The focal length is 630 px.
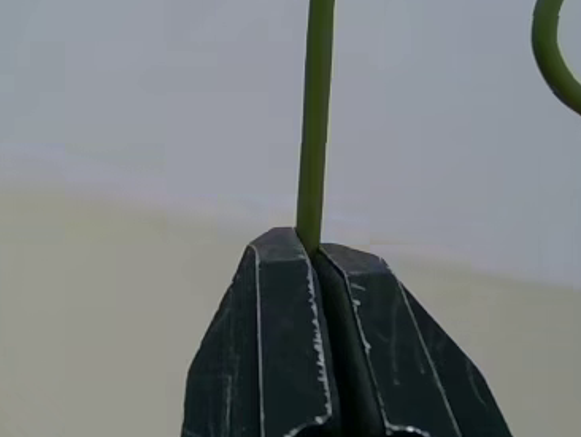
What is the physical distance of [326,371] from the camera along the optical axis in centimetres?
6.4

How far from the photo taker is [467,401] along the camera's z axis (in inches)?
2.55

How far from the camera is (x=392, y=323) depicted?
2.79 inches

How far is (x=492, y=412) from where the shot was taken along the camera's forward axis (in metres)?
0.065

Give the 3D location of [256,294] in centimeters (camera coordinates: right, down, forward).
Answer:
(-0.4, 0.9, 7.3)

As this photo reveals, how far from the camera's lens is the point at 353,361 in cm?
6.6

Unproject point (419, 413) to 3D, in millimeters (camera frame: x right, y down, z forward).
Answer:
(12, 19, 61)

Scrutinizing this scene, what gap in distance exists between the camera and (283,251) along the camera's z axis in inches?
3.26

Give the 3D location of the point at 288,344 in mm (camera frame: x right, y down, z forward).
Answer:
(0, 13, 66)

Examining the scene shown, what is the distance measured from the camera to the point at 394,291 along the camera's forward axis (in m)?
0.076

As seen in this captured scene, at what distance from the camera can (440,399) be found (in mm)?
64

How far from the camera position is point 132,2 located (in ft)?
1.734
